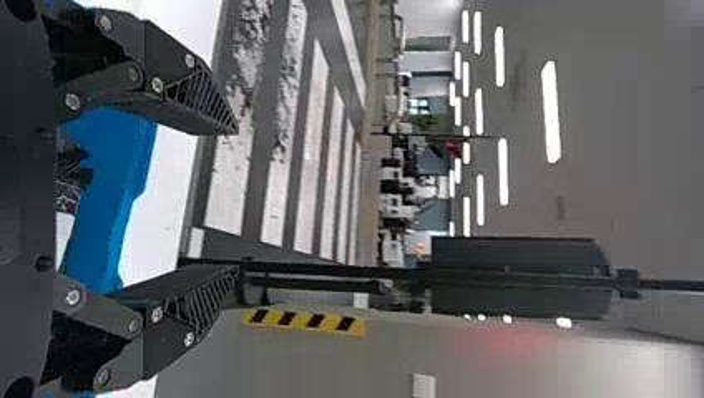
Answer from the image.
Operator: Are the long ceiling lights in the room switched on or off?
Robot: The ceiling lights are switched on.
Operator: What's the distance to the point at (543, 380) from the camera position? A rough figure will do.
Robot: 2.0 m
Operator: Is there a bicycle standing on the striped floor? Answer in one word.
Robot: No
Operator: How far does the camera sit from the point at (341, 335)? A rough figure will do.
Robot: 2.2 m
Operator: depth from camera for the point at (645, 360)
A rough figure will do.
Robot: 1.9 m
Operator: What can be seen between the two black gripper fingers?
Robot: A blue object on a white surface
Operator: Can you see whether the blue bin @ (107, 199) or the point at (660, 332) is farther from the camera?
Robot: the point at (660, 332)
